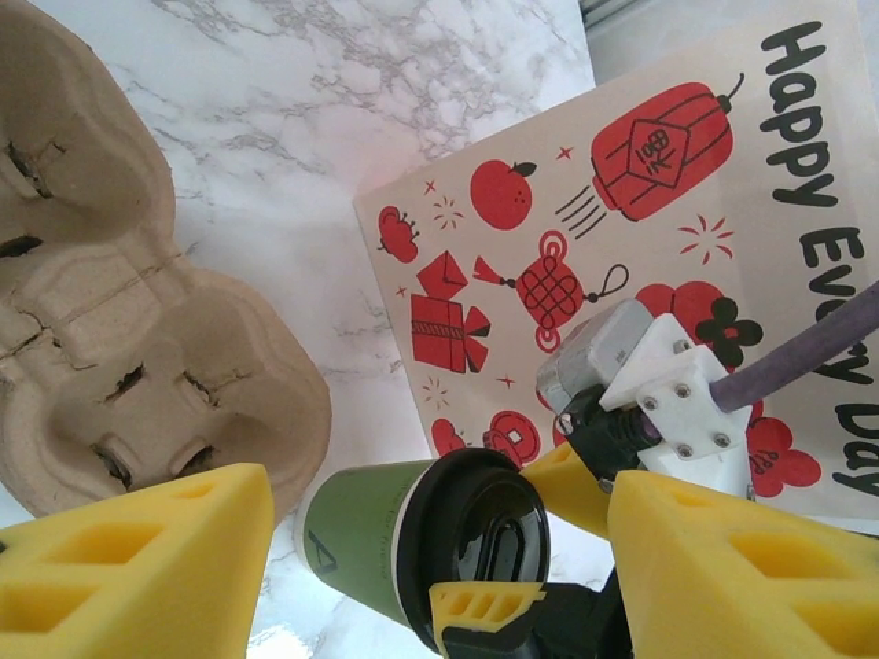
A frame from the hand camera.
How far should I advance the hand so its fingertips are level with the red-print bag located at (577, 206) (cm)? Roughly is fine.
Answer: 19
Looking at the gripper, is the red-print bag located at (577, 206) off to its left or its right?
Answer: right
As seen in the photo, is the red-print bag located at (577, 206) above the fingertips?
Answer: yes
